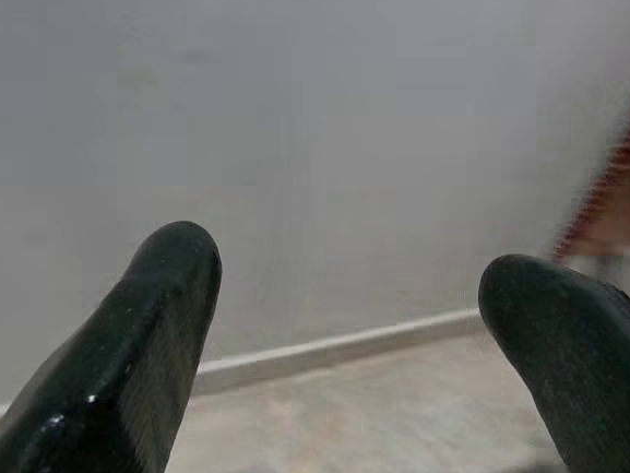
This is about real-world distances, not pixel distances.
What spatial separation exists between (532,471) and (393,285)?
0.447 metres

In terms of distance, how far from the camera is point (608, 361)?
0.064 metres

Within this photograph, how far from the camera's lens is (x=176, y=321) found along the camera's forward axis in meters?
0.073

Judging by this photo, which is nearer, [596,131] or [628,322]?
[628,322]

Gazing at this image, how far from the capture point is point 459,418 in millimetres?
895

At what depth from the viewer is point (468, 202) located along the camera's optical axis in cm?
77.8

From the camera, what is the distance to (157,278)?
75 millimetres

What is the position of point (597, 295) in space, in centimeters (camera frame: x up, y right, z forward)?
(-1.0, 4.7, 7.2)

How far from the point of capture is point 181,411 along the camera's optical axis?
8.1 cm

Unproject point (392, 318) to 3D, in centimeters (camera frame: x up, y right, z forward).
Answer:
(-16.9, 15.9, 90.4)

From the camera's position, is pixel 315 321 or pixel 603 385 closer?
pixel 603 385

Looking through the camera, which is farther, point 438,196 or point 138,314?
point 438,196

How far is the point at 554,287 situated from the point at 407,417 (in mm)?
899

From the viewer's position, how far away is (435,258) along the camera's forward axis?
827 millimetres

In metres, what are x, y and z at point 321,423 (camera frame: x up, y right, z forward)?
(-0.369, 0.013, 0.869)

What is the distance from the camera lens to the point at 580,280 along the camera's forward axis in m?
0.077

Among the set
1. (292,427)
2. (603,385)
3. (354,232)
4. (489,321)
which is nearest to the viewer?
(603,385)

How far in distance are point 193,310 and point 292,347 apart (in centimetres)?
81.2

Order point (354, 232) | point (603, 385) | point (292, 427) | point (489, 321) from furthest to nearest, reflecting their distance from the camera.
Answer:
point (292, 427), point (354, 232), point (489, 321), point (603, 385)

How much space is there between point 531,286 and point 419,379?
940mm

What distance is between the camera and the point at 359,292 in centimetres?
82.2

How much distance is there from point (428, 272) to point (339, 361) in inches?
10.59

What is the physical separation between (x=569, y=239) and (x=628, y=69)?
1.122ft
